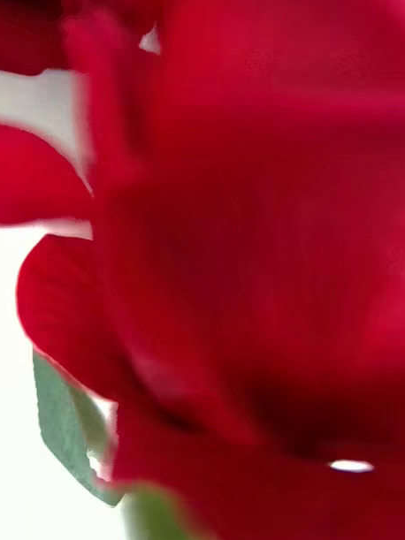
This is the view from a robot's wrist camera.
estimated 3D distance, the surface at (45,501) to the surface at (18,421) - 3.7cm
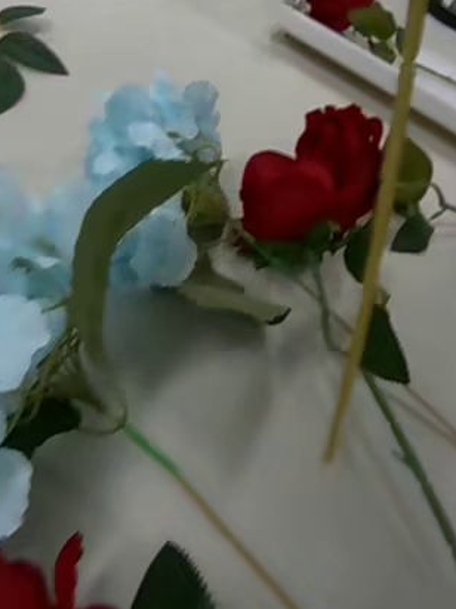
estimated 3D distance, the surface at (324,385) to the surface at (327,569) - 10.3cm
